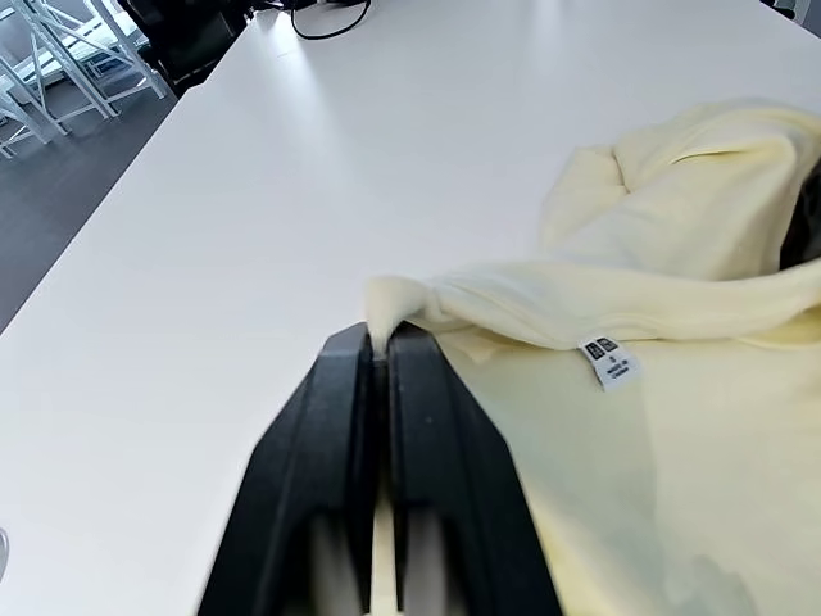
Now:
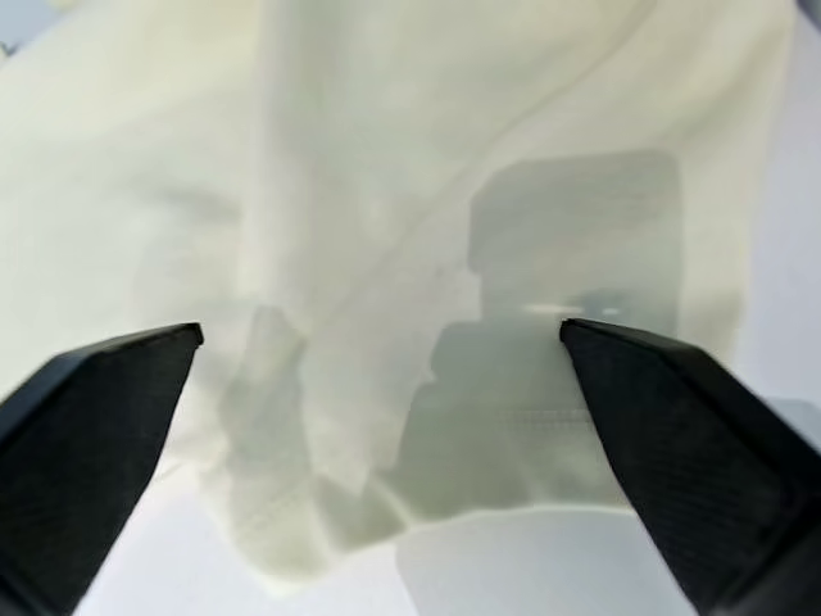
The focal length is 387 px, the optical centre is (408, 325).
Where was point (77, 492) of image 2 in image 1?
on the gripper
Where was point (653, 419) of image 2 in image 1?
on the gripper
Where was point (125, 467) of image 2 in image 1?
on the gripper
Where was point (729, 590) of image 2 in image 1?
on the gripper
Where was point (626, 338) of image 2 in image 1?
on the gripper
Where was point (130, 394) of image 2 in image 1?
on the gripper
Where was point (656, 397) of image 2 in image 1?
on the gripper
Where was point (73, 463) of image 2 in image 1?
on the gripper
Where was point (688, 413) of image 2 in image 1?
on the gripper
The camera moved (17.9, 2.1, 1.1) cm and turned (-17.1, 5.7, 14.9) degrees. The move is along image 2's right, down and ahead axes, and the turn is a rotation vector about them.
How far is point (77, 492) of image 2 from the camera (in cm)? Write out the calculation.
Same point in image 1: it moves with the camera, so can't triangulate
Depth ≈ 6.2 cm
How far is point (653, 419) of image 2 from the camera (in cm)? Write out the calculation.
Same point in image 1: it moves with the camera, so can't triangulate
Depth ≈ 6.8 cm
